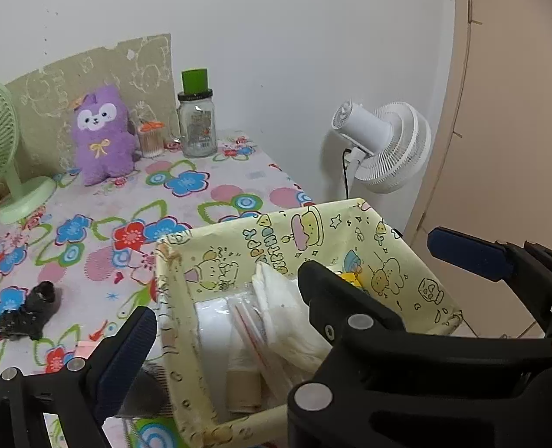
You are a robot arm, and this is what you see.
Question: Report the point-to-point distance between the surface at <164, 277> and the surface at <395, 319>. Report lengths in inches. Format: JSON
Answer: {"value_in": 5.9}

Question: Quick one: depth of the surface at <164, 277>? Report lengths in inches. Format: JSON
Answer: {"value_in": 6.6}

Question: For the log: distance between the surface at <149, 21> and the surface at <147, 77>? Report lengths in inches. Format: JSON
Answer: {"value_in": 5.6}

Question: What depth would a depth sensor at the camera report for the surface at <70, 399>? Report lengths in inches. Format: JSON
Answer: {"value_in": 1.8}

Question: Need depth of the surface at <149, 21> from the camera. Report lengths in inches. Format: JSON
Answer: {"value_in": 16.6}

